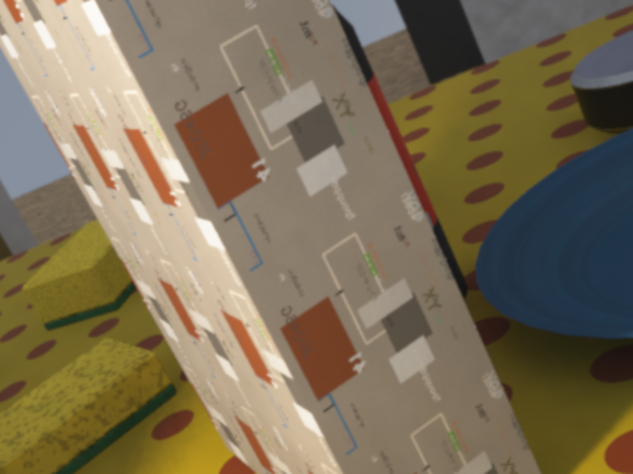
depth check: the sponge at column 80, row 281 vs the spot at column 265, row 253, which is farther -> It would be the sponge at column 80, row 281.
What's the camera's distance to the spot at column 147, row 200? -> Approximately 12.4 inches.
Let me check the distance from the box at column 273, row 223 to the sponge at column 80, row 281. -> I'd say 17.4 inches.
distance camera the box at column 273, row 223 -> It's about 10.9 inches away.
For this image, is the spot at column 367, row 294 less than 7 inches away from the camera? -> no
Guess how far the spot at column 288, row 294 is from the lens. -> Depth: 11.1 inches.
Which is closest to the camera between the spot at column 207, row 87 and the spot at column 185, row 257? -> Going with the spot at column 207, row 87.
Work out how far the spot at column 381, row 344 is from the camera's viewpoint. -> Maybe 11.7 inches.
